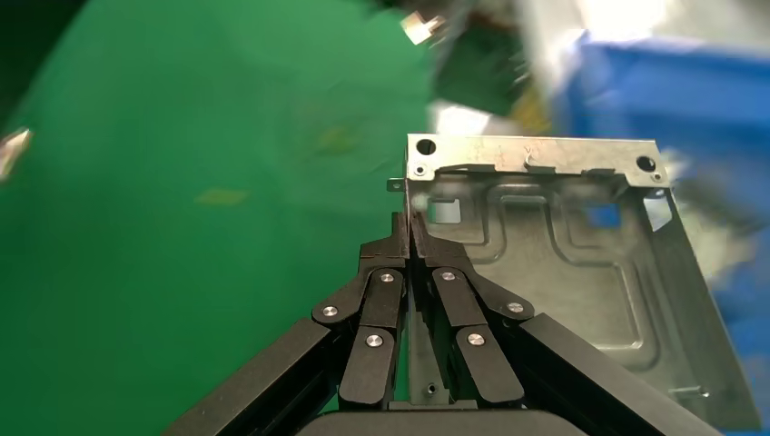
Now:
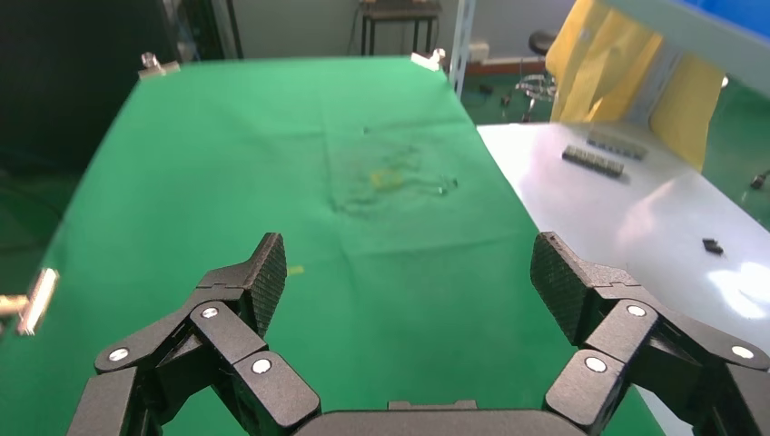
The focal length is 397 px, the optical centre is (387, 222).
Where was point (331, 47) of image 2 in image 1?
out of view
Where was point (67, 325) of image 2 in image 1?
out of view
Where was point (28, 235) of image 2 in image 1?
out of view
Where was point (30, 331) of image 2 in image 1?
out of view
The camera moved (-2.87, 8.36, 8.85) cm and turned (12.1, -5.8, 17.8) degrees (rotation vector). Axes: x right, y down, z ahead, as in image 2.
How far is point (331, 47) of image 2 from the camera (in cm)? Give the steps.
Match in image 1: out of view, so can't triangulate
Depth by eye ≈ 233.8 cm
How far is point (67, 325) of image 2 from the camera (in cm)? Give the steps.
Match in image 1: out of view, so can't triangulate
Depth by eye ≈ 38.9 cm
